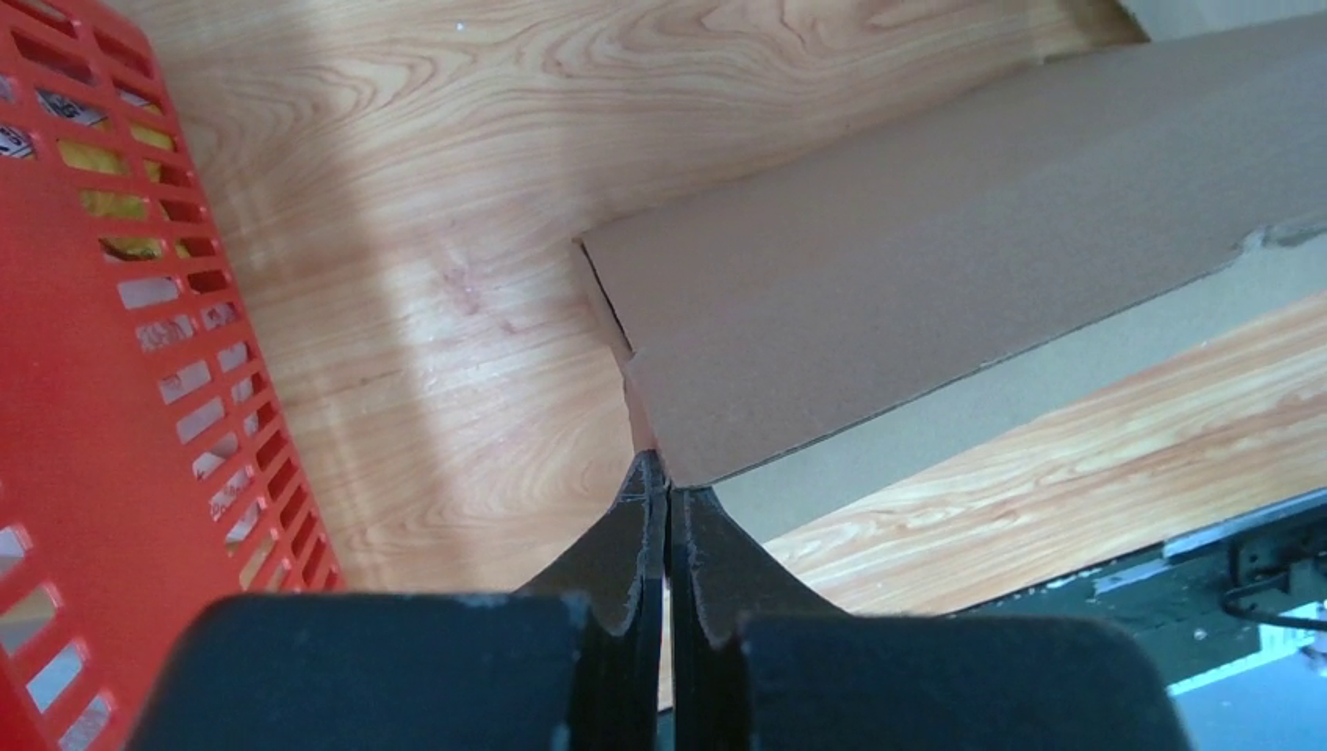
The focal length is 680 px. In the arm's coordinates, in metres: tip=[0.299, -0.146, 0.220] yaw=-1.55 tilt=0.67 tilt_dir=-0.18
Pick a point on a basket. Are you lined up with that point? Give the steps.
Basket: pixel (158, 515)
Spot straight below the gripper: (607, 322)
Gap right in the image ≈ -0.146 m
Gap up in the image ≈ -0.037 m
Image right, in the arm's axes = (cos(yaw), sin(yaw)) = (cos(-1.55), sin(-1.55)) = (0.021, -1.000)
Image up, in the arm's axes = (-sin(yaw), cos(yaw)) = (1.000, 0.021)
Move = gap right × image right + gap up × image up = -0.146 × (0.021, -1.000) + (-0.037) × (1.000, 0.021) = (-0.040, 0.145) m
Goal = tip + move = (0.299, -0.146) + (-0.040, 0.145) = (0.259, -0.001) m
Distance to move = √((-0.040)² + 0.145²) = 0.150 m
Lined up (within 0.02 m)? 0.150 ≥ 0.02, so no
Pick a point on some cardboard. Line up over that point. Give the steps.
Cardboard: pixel (817, 293)
Spot straight below the gripper: (607, 322)
Gap right in the image ≈ 0.041 m
Gap up in the image ≈ 0.034 m
Image right, in the arm's axes = (cos(yaw), sin(yaw)) = (cos(-1.55), sin(-1.55)) = (0.021, -1.000)
Image up, in the arm's axes = (-sin(yaw), cos(yaw)) = (1.000, 0.021)
Move = gap right × image right + gap up × image up = 0.041 × (0.021, -1.000) + 0.034 × (1.000, 0.021) = (0.035, -0.040) m
Goal = tip + move = (0.299, -0.146) + (0.035, -0.040) = (0.334, -0.186) m
Distance to move = √(0.035² + (-0.040)²) = 0.053 m
Lined up before the move (within 0.02 m)? 0.053 ≥ 0.02, so no
